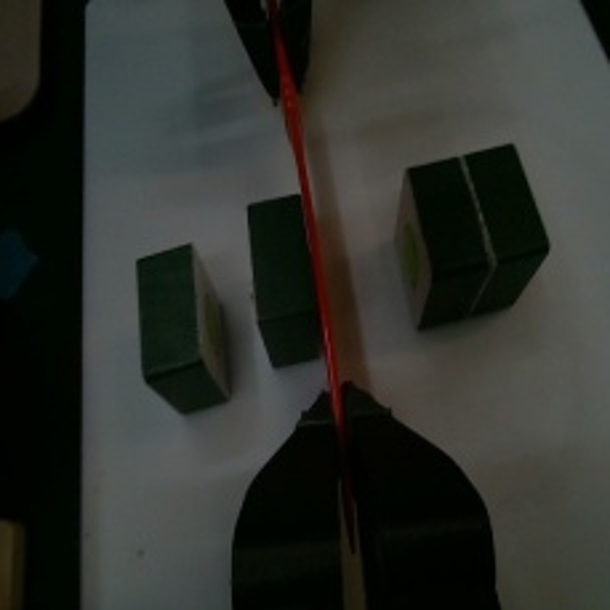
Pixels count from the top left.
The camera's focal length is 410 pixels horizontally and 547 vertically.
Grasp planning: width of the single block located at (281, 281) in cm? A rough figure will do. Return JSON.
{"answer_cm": 2}
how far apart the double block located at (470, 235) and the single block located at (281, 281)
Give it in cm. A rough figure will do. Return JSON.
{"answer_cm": 7}
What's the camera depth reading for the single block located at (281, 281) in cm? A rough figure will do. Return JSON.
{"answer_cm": 14}
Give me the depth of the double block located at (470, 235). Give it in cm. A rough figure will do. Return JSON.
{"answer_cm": 14}
